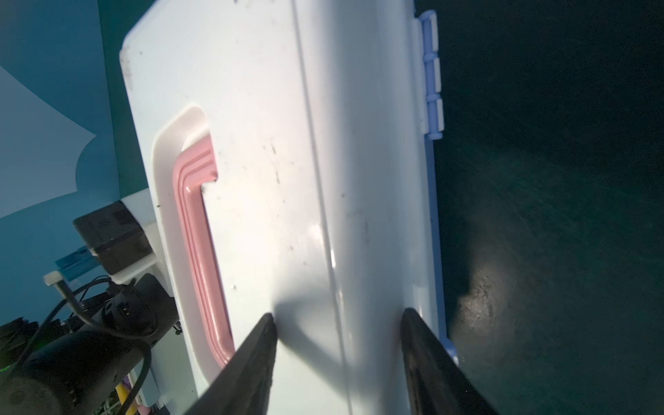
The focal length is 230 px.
The fingertips would draw even with the pink handle at [201, 251] after a forward move of 3.4 centimetres.
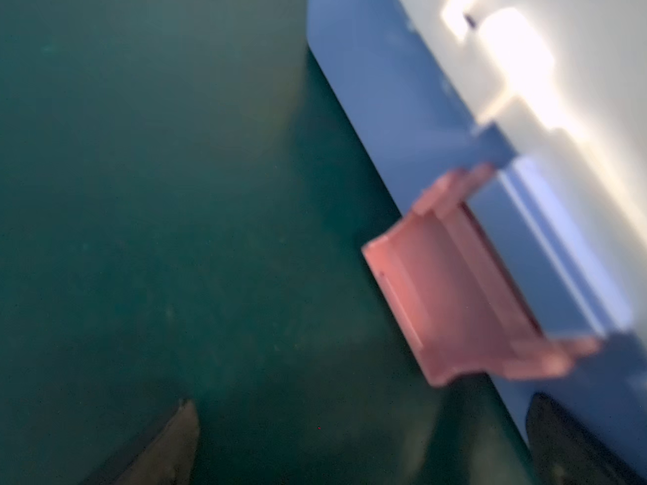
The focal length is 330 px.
The fingertips would draw even with the pink latch at [448, 303] after a forward move of 1.0 centimetres.
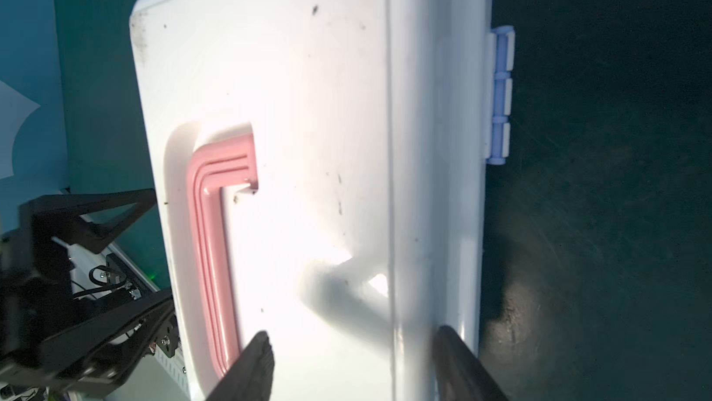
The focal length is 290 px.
The fingertips would draw even with the pink-red C-shaped handle at [212, 254] after a forward move of 3.7 centimetres.
